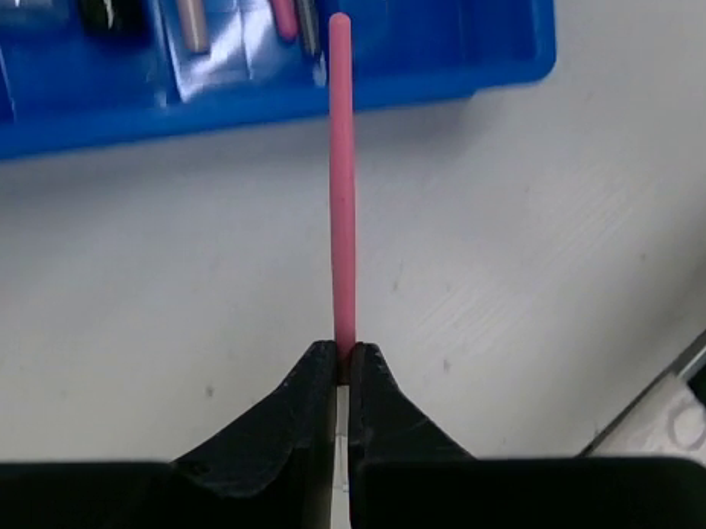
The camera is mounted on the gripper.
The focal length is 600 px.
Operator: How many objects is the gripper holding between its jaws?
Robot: One object
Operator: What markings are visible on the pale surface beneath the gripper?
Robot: The pale surface bears several small dark specks and faint scuffs.
Operator: What's the camera's distance to the point at (220, 419)?
Robot: About 346 millimetres.
Operator: Camera distance of the blue tray at (514, 58)?
Robot: Its depth is about 288 millimetres.
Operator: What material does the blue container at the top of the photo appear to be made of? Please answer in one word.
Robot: Plastic
